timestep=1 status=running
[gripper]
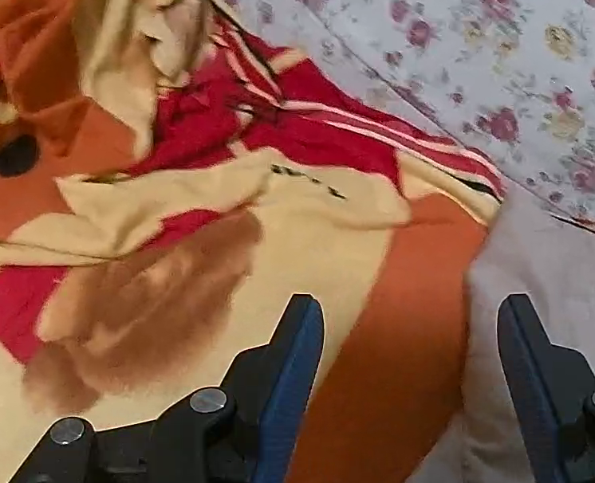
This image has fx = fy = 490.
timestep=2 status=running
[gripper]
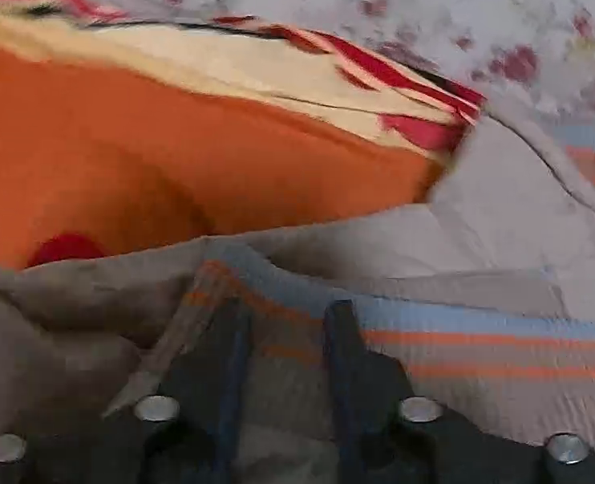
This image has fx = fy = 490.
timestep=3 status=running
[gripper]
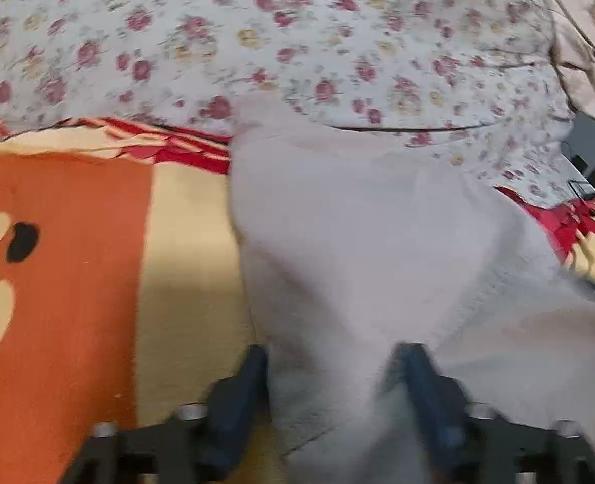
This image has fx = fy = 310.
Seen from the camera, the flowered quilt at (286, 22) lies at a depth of 0.284 m.
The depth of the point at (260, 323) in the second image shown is 0.116 m.
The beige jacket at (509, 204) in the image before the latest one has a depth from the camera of 0.167 m.
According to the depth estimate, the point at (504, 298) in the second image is 0.142 m from the camera.
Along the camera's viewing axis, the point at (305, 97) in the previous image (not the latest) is 0.221 m out.
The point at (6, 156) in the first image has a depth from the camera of 0.276 m.
